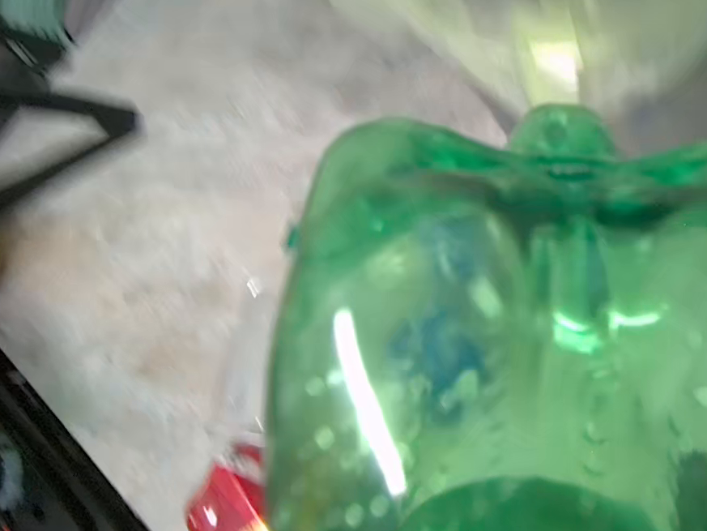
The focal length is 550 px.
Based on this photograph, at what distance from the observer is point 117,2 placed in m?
0.660

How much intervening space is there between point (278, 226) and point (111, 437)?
0.612 ft

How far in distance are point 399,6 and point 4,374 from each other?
1.738ft

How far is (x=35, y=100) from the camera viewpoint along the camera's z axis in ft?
0.831

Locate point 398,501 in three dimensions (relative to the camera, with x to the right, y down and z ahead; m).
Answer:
(0.006, 0.024, 0.067)

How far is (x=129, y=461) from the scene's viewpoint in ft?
1.641

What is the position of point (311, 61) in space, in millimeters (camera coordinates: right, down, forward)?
(-36, -173, 514)

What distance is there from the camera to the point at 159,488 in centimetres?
48.1

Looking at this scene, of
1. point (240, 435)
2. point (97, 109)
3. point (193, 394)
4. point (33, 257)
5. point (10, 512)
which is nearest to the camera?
point (97, 109)

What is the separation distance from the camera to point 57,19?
701mm

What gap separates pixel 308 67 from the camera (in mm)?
513

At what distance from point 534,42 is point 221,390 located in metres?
0.374

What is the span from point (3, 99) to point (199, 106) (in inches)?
12.95

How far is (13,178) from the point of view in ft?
0.872

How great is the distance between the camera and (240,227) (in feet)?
1.658

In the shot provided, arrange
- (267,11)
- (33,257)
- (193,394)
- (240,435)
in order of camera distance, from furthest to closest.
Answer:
(33,257)
(267,11)
(193,394)
(240,435)

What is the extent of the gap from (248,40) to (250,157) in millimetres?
120

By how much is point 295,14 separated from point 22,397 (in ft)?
1.216

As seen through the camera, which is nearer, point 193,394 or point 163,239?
point 193,394

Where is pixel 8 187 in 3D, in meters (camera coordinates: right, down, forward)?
(-0.126, -0.032, 0.264)

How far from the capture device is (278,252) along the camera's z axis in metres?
0.480

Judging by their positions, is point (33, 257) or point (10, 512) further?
point (33, 257)

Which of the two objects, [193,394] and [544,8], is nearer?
[544,8]
